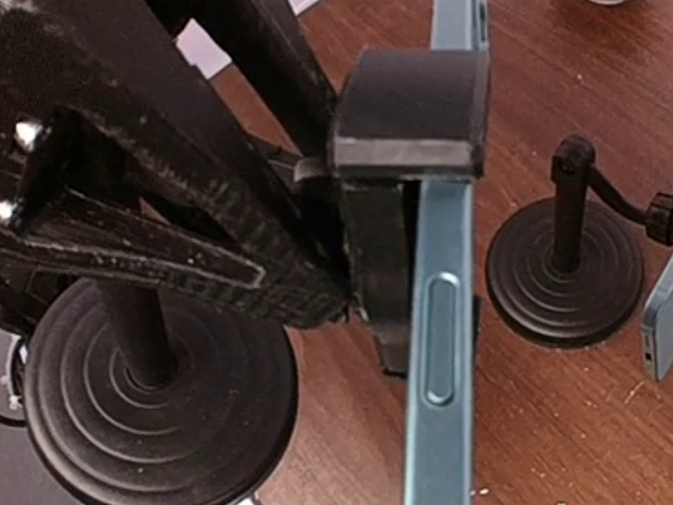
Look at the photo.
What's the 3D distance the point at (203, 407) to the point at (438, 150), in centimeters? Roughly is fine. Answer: 9 centimeters.
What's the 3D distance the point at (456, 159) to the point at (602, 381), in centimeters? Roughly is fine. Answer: 34 centimeters.
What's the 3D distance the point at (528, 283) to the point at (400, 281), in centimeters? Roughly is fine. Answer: 32 centimeters.
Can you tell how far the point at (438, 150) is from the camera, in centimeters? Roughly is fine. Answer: 8 centimeters.
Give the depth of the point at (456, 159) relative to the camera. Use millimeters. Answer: 84 millimeters.
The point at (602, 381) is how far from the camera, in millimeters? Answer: 372 millimeters.
